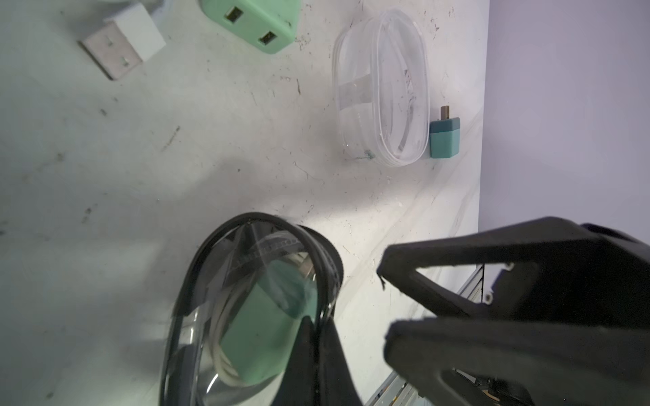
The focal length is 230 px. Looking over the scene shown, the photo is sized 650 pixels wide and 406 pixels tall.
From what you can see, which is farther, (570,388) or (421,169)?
(421,169)

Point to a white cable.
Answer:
(220, 337)

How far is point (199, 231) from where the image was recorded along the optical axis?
0.363 ft

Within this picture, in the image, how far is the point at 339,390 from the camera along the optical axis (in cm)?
6.0

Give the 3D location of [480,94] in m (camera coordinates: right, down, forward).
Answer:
(0.352, -0.215, 0.498)

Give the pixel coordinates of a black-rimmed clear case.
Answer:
(225, 267)

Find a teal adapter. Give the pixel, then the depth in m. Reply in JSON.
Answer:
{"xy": [444, 137], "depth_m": 0.293}

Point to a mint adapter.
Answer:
[260,337]

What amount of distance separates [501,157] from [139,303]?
0.70m

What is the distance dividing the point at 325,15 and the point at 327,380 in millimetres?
194

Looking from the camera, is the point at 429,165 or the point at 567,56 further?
the point at 567,56

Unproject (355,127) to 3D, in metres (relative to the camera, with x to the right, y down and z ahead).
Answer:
(0.026, -0.049, 0.164)

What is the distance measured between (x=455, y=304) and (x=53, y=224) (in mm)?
163

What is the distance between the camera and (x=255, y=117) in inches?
5.01

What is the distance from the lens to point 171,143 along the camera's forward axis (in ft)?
0.33

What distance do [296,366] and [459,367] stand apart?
4.8 cm

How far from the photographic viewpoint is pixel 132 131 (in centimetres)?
9.1

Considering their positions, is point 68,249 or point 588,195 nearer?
point 68,249

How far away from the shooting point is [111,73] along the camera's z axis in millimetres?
74

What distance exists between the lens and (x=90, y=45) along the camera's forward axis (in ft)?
0.23

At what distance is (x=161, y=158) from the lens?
0.322 ft
